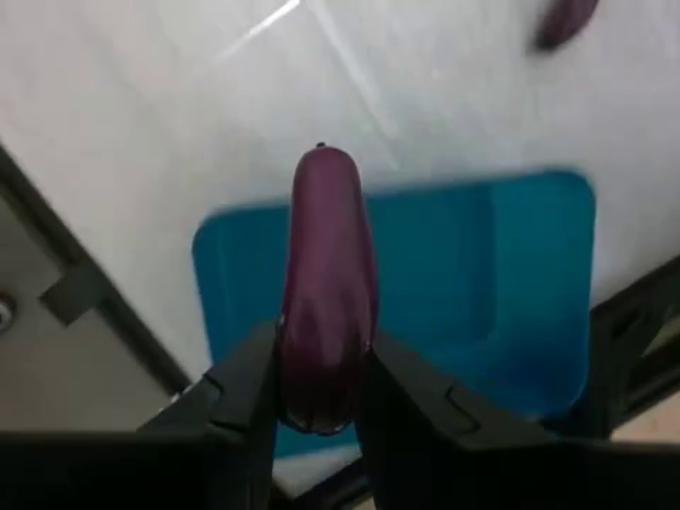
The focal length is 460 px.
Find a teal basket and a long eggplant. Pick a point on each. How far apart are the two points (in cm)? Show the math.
Teal basket: at (513, 269), depth ≈ 28.8 cm
Long eggplant: at (322, 289), depth ≈ 9.1 cm
Offset in the image plane ≈ 14.2 cm
Depth offset = 28.8 - 9.1 = 19.7 cm
Distance = sqrt(offset in the image plane^2 + depth offset^2) = sqrt(14.2^2 + 19.7^2) = 24.3 cm
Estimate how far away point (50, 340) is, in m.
0.79
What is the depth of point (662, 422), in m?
0.32
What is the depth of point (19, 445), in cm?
3.4
